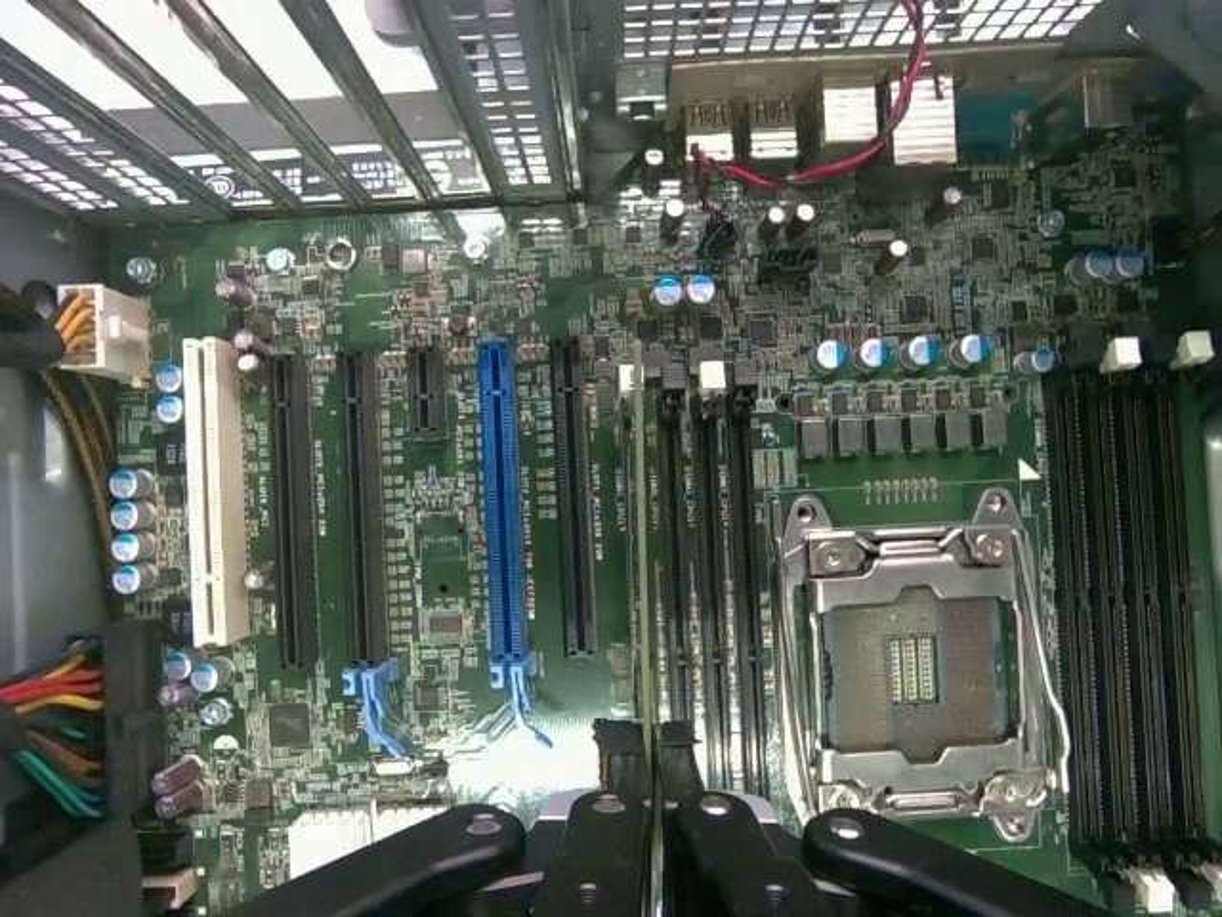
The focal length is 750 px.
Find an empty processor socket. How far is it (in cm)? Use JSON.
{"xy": [915, 661], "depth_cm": 21.6}
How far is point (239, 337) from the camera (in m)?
0.21
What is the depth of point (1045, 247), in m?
0.22
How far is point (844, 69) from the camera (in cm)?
19.1
